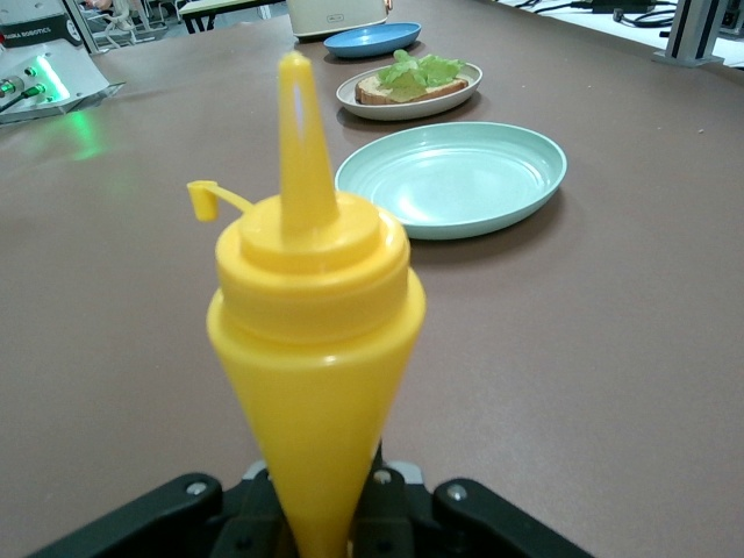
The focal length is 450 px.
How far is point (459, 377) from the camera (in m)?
0.250
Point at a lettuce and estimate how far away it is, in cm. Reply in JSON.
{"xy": [412, 74], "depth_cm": 57.2}
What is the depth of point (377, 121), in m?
0.585
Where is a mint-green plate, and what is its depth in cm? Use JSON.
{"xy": [456, 179], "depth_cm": 41.3}
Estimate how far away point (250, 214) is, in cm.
8.2
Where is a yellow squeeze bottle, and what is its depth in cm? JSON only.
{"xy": [319, 305], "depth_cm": 7.4}
